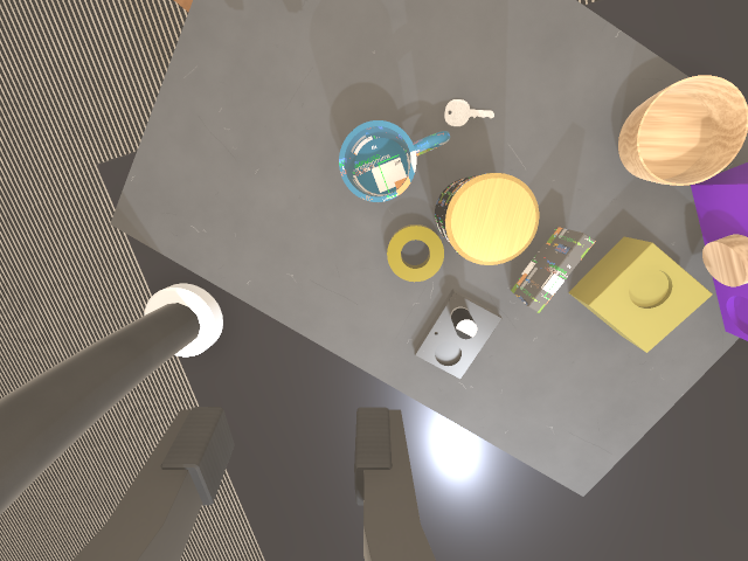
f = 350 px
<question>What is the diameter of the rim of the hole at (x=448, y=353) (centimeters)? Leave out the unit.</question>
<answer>3.1</answer>
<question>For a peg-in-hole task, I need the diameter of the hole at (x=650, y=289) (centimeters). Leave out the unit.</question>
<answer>4.0</answer>
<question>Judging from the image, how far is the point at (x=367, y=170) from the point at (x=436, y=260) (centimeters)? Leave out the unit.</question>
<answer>12.3</answer>
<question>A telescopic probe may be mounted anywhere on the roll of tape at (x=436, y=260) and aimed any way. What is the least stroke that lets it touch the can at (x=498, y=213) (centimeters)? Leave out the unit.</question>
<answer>0.4</answer>
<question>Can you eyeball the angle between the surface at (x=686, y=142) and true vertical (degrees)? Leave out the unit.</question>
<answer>90</answer>
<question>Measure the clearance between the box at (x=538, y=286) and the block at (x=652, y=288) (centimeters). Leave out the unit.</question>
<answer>4.3</answer>
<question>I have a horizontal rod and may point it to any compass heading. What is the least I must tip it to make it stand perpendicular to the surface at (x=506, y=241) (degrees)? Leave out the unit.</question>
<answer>90</answer>
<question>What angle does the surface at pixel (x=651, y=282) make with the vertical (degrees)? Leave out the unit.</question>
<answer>90</answer>
